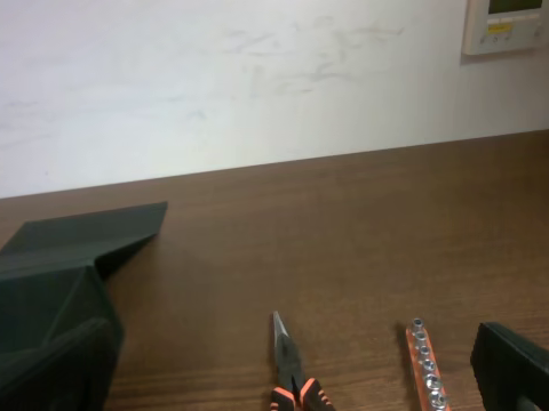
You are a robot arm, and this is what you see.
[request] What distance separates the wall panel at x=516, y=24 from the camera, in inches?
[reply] 21.3 in or so.
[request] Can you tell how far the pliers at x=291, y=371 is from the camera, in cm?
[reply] Around 27.6 cm.
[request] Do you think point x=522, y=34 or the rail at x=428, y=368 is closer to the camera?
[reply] The rail at x=428, y=368 is closer to the camera.
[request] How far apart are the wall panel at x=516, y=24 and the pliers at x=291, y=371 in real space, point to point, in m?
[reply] 0.597 m
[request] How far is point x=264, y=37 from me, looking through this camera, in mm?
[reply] 553 mm from the camera.
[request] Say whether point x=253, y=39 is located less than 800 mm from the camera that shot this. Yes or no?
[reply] yes
